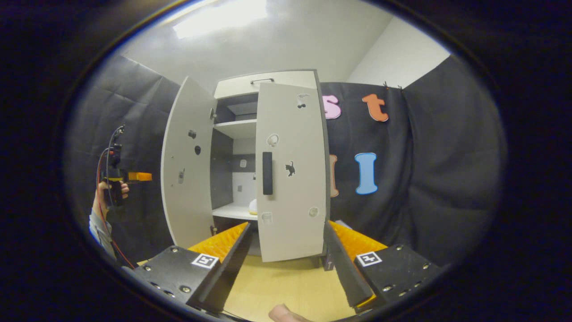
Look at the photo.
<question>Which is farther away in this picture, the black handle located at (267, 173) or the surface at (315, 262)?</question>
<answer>the surface at (315, 262)</answer>
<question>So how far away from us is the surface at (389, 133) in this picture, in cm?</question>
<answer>approx. 88.0 centimeters</answer>
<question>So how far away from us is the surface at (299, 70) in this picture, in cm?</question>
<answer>approx. 61.9 centimeters</answer>
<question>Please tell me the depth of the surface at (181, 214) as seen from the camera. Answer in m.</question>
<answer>approx. 0.340 meters</answer>
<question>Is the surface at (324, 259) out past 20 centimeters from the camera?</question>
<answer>yes</answer>
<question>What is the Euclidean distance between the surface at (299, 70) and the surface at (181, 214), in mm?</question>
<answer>approx. 894 millimeters</answer>
